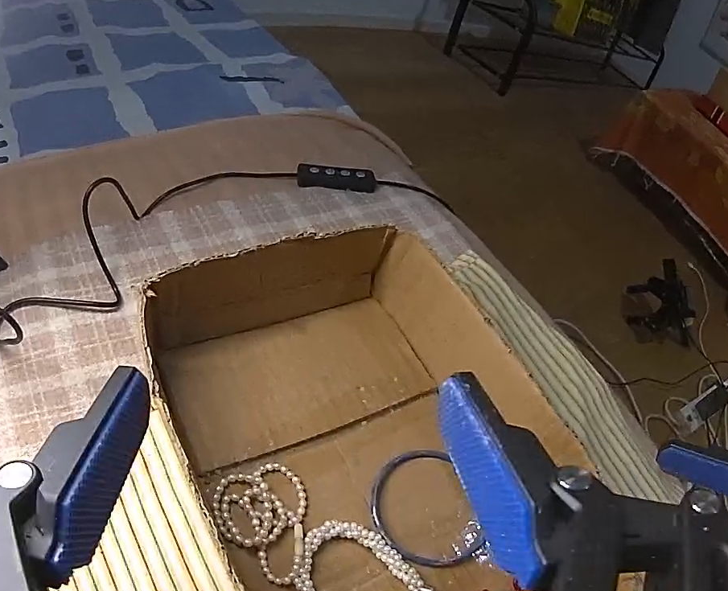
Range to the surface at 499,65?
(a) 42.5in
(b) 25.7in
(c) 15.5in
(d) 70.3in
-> d
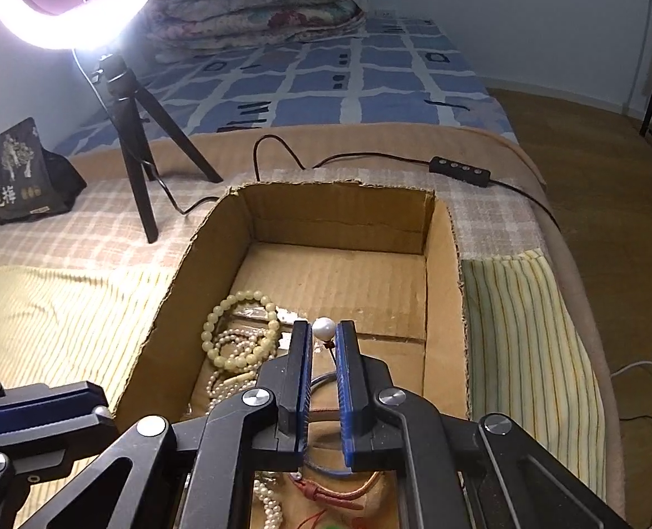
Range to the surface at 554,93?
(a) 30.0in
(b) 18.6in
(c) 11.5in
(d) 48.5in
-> d
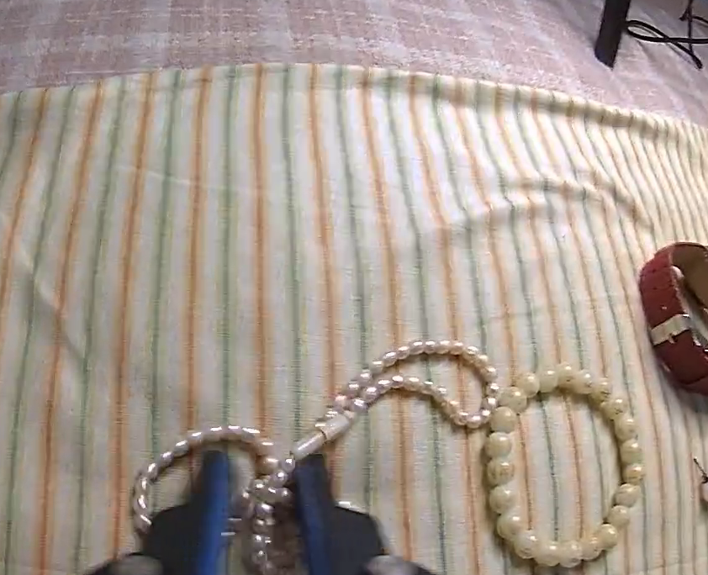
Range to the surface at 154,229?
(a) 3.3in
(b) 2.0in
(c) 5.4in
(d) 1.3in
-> c
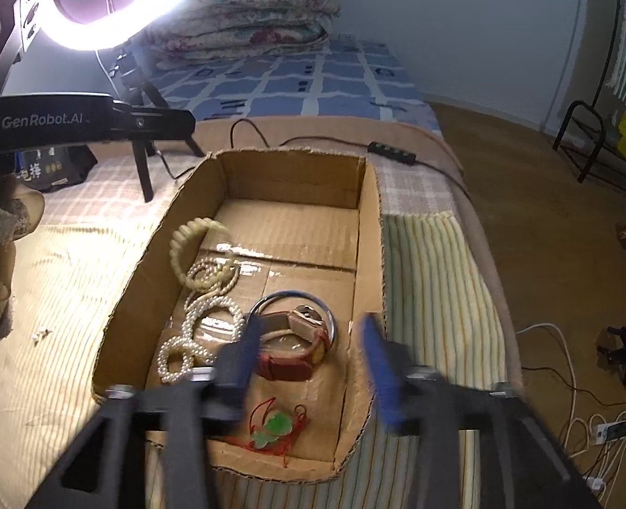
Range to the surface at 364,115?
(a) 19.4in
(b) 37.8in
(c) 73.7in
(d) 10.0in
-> a
